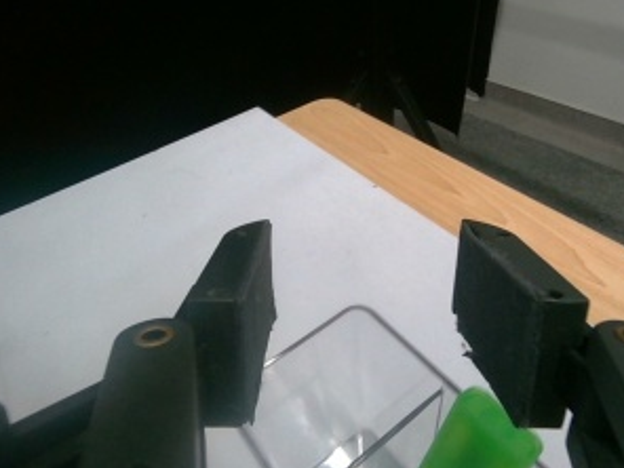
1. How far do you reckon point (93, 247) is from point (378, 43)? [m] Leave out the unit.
1.12
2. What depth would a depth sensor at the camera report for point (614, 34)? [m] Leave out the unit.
1.29
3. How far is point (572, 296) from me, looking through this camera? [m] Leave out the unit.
0.07
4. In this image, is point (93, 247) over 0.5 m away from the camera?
No.
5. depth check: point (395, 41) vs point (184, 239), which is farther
point (395, 41)
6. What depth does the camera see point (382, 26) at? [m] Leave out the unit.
1.24
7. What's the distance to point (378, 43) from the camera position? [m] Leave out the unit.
1.28
